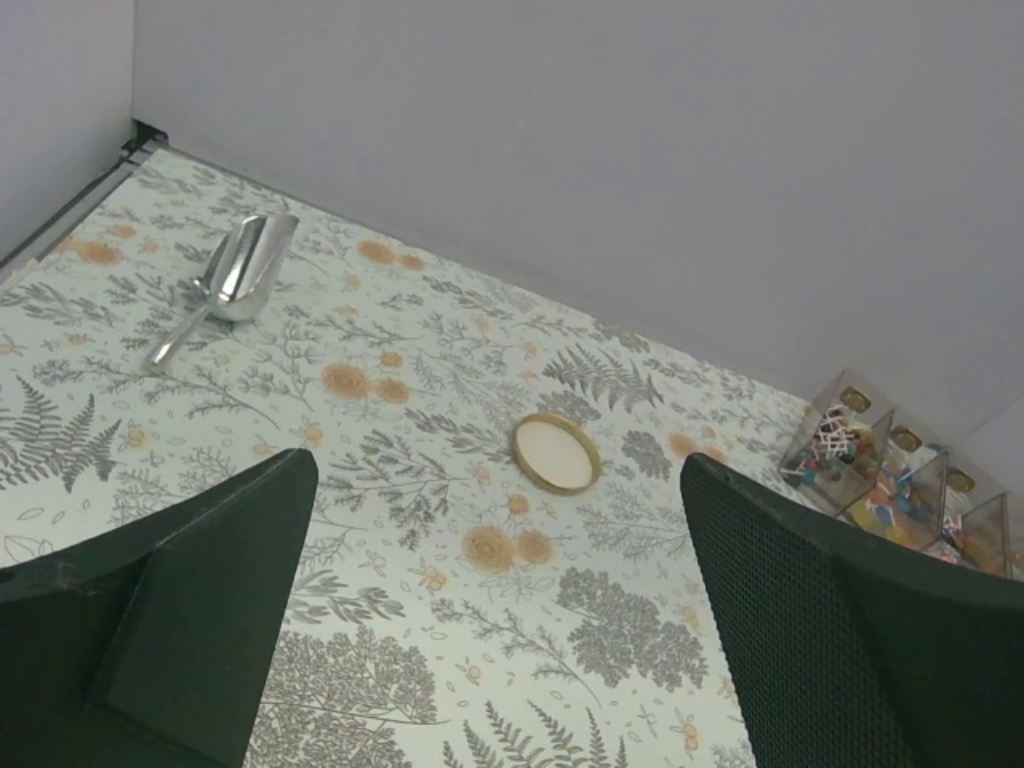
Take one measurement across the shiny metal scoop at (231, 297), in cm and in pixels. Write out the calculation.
True size ~ 5.2 cm
Edge pixels: (201, 278), (255, 313)
Size in the image = sqrt((255 - 201)**2 + (313 - 278)**2) = 64 px
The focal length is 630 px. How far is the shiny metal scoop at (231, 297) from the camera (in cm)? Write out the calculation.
Depth = focal length * true size / size in the image = 630 * 5.2 / 64 = 51.2 cm
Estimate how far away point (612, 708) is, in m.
0.419
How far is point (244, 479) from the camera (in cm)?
12.0
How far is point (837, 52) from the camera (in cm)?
59.2
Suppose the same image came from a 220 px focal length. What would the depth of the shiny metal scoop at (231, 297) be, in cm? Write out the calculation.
Depth = focal length * true size / size in the image = 220 * 5.2 / 64 = 17.9 cm
